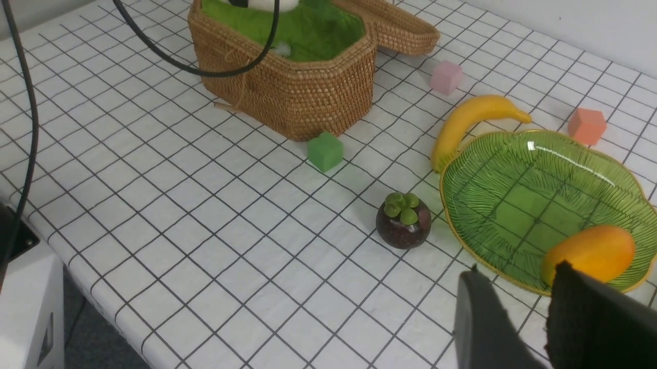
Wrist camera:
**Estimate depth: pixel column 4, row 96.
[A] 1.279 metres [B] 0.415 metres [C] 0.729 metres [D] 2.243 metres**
C

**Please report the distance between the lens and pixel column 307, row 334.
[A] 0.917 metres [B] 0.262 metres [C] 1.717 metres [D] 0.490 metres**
D

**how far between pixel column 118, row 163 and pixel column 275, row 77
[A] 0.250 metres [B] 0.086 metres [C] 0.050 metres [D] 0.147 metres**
A

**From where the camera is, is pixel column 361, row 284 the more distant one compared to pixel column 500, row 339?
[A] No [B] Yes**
B

